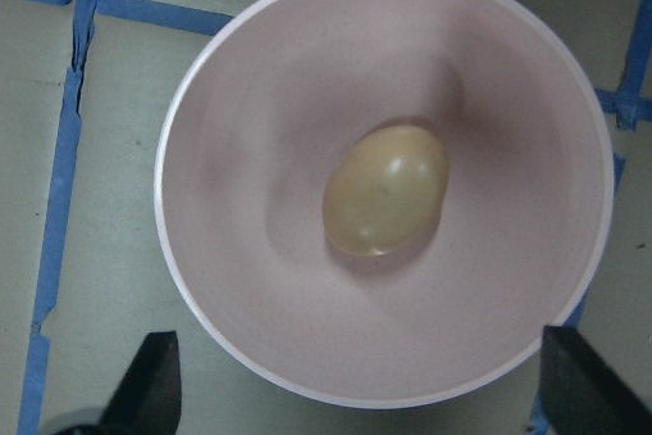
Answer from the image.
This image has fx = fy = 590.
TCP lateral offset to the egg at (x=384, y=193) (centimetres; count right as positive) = +1.5
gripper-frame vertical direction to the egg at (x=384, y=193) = up
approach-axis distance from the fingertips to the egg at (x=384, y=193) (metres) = 0.064
